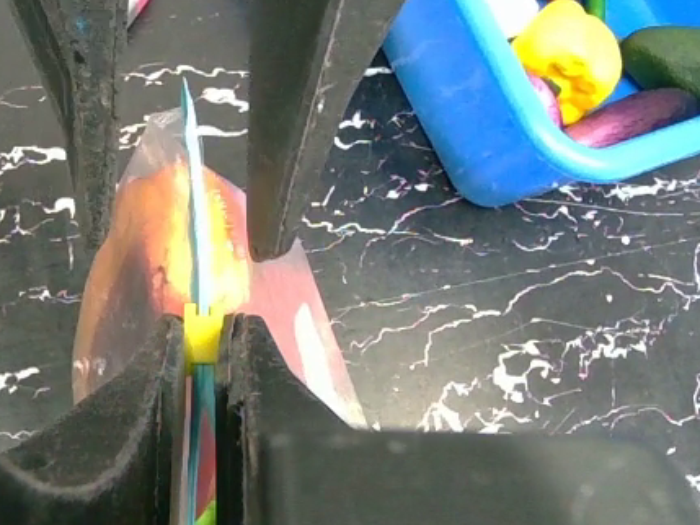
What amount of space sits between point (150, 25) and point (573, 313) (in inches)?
13.30

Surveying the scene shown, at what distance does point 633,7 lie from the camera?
1.971ft

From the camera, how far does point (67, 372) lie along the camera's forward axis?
0.367m

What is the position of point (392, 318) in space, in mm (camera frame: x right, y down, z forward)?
(24, 34, 443)

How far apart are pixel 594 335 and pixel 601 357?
1.5 cm

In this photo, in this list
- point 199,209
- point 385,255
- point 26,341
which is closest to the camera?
point 199,209

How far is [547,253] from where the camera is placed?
49.7cm

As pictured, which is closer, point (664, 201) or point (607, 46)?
point (607, 46)

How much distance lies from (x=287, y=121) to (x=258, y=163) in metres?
0.018

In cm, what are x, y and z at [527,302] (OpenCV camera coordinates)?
(11.3, 2.6, 48.0)

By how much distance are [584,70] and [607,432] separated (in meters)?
0.228

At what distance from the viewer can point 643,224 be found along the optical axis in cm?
53.4

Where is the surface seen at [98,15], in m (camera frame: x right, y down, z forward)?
(-0.042, -0.042, 0.113)

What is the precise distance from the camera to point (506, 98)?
14.51 inches

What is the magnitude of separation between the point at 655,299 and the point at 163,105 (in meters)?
0.355

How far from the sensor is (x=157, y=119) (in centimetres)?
42.8

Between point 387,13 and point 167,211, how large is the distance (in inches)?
2.44

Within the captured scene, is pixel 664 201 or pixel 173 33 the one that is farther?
pixel 664 201

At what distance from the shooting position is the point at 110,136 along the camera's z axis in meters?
0.127

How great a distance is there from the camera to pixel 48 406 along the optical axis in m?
0.359

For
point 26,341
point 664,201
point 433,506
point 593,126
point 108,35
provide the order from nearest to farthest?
point 433,506 < point 108,35 < point 26,341 < point 593,126 < point 664,201

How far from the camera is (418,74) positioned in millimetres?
466

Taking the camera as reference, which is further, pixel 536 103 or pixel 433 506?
pixel 536 103
